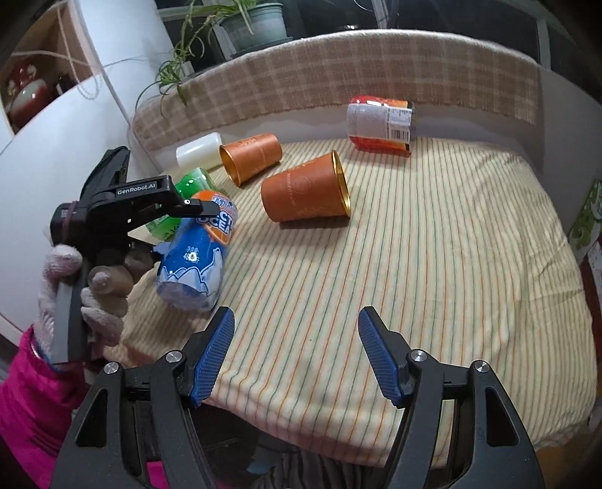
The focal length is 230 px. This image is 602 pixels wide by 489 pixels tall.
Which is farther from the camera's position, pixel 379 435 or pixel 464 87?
pixel 464 87

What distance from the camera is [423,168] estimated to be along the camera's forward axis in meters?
0.27

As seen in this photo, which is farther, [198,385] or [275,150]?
[275,150]

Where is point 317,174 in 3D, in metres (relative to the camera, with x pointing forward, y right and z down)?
(0.209, 0.019, -0.070)

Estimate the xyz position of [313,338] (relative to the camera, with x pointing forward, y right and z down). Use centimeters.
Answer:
(17.5, 1.3, 7.1)

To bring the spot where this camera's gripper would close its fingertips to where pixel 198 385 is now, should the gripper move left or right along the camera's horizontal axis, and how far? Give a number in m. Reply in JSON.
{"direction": "left", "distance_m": 0.034}

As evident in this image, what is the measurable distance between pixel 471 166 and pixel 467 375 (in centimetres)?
29.6

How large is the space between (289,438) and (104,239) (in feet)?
0.71

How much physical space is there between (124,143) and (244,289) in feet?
1.95

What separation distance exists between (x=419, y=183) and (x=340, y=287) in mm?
171

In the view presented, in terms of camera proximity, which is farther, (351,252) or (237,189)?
(237,189)

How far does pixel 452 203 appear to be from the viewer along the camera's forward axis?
0.22 m

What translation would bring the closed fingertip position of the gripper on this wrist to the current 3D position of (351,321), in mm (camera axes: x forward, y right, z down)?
(47, 42, 21)

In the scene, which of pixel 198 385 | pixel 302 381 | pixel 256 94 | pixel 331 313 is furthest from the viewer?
pixel 256 94

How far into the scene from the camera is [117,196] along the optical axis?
0.13 meters

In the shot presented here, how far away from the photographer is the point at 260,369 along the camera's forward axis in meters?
0.17

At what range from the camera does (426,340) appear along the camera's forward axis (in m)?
0.15

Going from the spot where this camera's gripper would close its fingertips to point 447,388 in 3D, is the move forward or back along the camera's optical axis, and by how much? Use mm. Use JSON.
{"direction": "back", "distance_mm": 71}

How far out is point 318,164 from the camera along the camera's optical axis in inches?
8.31

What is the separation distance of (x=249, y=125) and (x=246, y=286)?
1.149 feet

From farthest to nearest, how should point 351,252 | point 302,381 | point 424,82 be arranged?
point 424,82, point 351,252, point 302,381

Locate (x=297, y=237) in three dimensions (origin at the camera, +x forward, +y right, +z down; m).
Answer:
(0.248, 0.000, -0.013)

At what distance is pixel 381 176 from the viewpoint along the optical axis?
0.28m

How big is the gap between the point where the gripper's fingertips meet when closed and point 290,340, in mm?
62

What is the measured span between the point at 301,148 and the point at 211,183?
17.2cm

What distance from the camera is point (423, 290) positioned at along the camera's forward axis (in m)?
0.17

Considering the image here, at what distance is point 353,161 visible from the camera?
315mm
